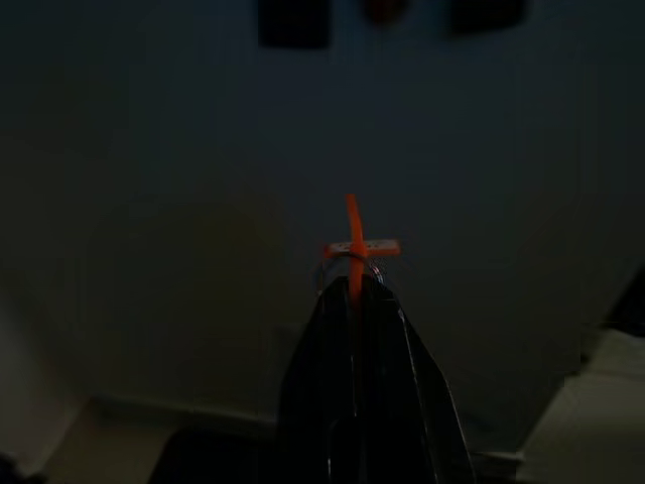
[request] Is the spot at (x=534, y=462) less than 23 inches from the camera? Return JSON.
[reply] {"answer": false}
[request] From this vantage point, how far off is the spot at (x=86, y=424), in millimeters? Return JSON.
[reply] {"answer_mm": 898}
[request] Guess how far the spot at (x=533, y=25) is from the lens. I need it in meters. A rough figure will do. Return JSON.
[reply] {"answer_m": 0.35}
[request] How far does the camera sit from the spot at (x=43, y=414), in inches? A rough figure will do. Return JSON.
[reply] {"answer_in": 32}
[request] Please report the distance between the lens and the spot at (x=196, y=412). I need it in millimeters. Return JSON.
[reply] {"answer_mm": 884}
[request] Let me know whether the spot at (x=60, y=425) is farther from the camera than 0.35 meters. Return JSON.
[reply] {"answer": true}
